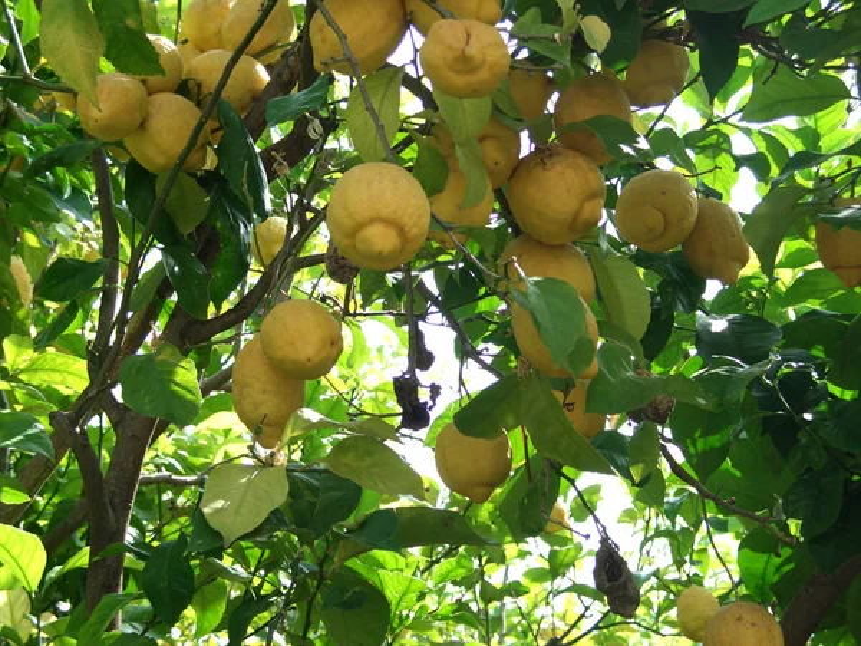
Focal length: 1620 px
Query: Does the ripe lemon at pixel (x=264, y=394) stretch wider than 0.1m? Return a boolean.
Result: False
Query: Tell me the distance from the viewpoint to the ripe lemon at pixel (x=264, y=394). Roughly is fine.
Result: 1.5m
Query: What is the real-world size of the ripe lemon at pixel (x=264, y=394) at its longest? Roughly is fine.
Result: 0.1m
Query: Could you tell me whether the green leaf at pixel (x=792, y=95) would fit into a gap 0.1m wide? Return a boolean.
Result: True
Query: Tell me the distance from the viewpoint to the green leaf at pixel (x=792, y=95). Roughly is fine.
Result: 1.8m
